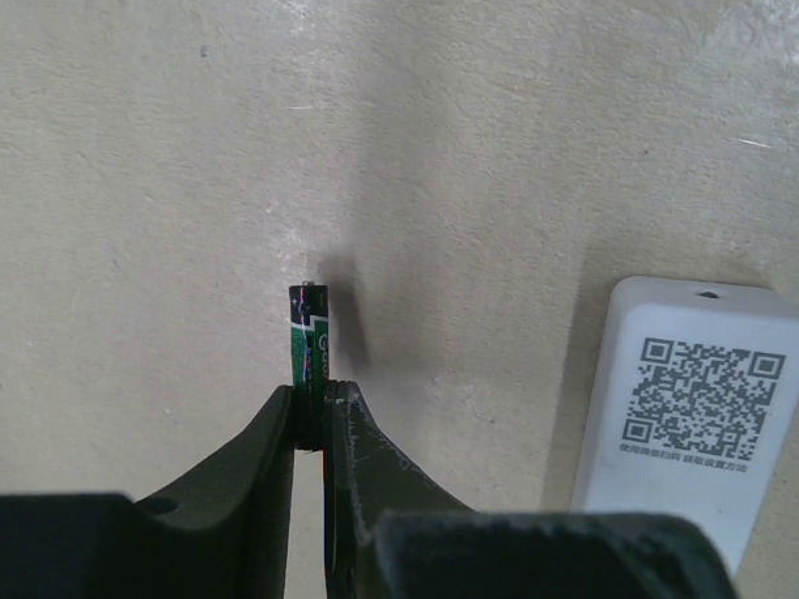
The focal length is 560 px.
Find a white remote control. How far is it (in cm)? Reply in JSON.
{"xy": [709, 343], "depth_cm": 11.1}
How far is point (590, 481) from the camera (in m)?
0.130
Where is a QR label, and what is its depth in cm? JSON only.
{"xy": [705, 389], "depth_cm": 11.4}
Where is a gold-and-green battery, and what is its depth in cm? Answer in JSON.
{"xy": [307, 297], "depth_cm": 14.3}
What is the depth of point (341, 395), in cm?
13.4
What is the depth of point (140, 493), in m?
0.212
